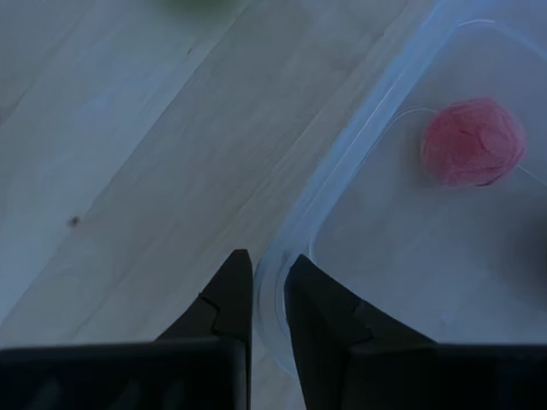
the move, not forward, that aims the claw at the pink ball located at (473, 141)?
Right by 6.6 cm, up by 3.5 cm.
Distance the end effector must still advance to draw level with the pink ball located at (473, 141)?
~2.3 cm.
